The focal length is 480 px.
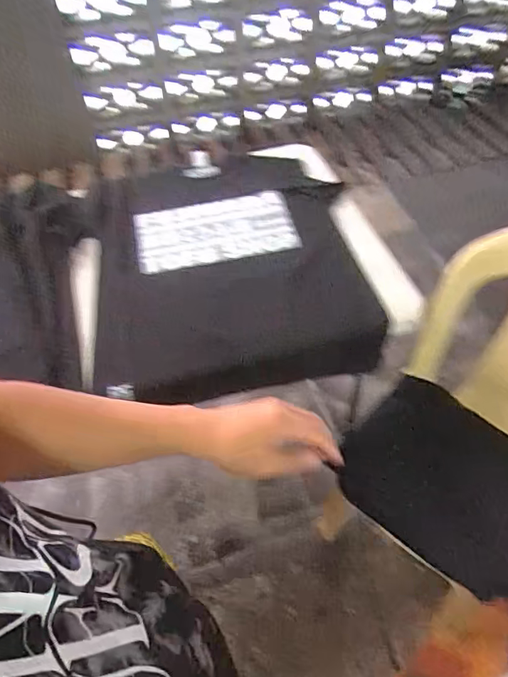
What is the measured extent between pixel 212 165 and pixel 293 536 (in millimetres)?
1042

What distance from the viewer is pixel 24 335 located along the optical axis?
933 mm

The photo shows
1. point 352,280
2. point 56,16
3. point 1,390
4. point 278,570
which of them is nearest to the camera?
point 1,390

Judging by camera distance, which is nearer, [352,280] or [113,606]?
[113,606]

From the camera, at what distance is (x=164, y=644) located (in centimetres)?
34.3

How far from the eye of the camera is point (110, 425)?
450 mm

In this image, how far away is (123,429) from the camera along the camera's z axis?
1.486ft

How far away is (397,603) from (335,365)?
2.531 feet

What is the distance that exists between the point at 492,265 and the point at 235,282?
1.725ft

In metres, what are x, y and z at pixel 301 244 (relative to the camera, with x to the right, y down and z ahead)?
(0.101, -0.201, 1.022)

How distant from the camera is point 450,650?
1.173 meters

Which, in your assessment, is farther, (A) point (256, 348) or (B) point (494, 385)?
(B) point (494, 385)

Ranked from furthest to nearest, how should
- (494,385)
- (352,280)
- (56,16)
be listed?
(56,16) → (494,385) → (352,280)

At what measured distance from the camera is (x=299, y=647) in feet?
4.027

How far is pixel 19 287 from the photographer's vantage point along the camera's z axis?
37.29 inches

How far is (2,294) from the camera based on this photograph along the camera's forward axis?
94.1 centimetres

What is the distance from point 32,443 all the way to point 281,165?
1.020 meters

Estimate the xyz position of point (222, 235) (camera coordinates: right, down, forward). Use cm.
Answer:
(-6.8, -22.2, 103.5)

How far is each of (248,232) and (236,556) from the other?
0.924 m

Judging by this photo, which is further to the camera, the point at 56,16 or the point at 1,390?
the point at 56,16

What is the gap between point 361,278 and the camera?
0.946m

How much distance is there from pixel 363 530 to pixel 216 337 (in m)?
0.776

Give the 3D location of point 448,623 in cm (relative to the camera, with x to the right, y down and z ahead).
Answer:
(48.6, 71.4, 120.2)
